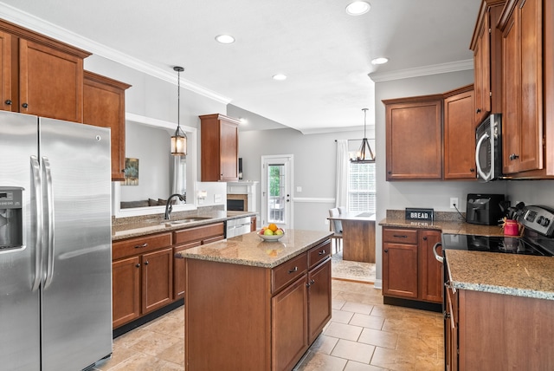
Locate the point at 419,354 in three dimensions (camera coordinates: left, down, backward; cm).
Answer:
(-110, 130, -263)

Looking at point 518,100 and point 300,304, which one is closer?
point 518,100

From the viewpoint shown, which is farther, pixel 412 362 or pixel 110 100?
pixel 110 100

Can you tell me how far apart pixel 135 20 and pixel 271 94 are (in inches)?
103

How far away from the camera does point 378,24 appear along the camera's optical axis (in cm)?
289

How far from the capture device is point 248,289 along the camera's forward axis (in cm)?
198

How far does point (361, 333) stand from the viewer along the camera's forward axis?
3.00 metres

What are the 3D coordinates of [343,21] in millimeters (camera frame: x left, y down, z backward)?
(-552, -1367, -2830)

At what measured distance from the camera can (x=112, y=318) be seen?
8.66ft

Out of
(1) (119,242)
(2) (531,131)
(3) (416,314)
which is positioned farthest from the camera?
(3) (416,314)

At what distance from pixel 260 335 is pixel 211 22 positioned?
8.03 ft

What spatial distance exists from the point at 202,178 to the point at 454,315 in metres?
3.73

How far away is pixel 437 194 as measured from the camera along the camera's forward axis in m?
3.96

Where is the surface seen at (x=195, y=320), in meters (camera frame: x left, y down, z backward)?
(0.51, 0.85, -2.14)

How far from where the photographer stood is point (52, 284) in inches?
84.8

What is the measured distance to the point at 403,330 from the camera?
120 inches

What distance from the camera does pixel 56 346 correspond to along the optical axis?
2197 mm

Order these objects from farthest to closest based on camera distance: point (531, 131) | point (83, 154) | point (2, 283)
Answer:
1. point (83, 154)
2. point (2, 283)
3. point (531, 131)

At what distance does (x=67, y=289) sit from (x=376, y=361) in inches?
88.1

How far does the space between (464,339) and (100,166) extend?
95.9 inches

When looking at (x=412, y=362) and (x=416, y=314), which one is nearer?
(x=412, y=362)

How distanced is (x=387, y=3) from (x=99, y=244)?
276cm

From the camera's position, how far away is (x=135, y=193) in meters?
4.67
